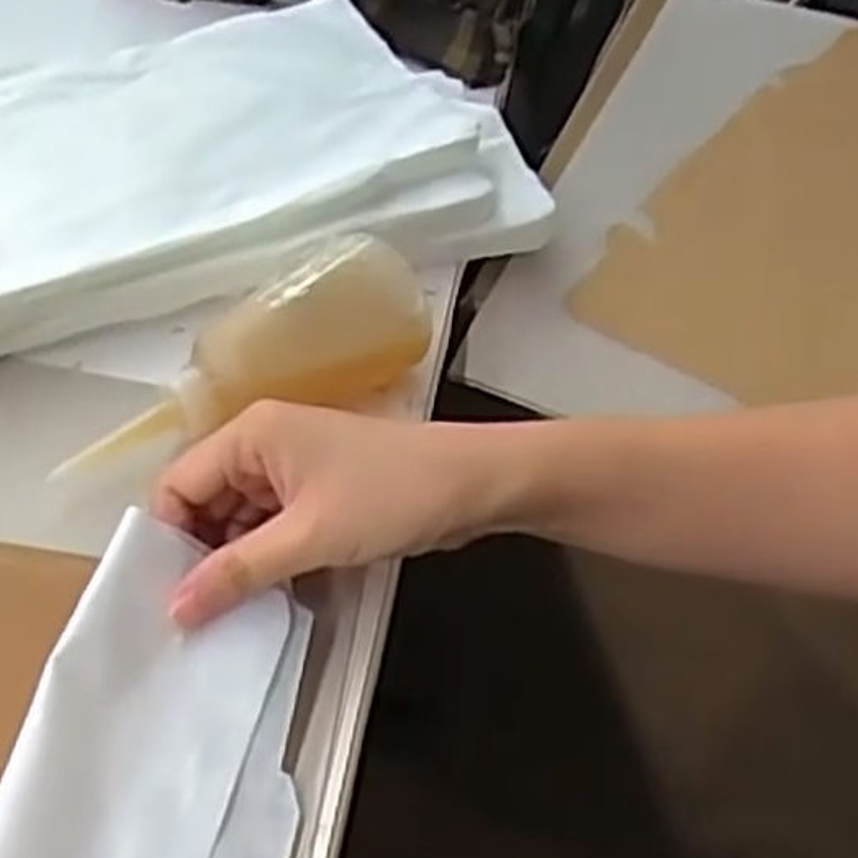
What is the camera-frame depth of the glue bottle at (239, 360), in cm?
51.9
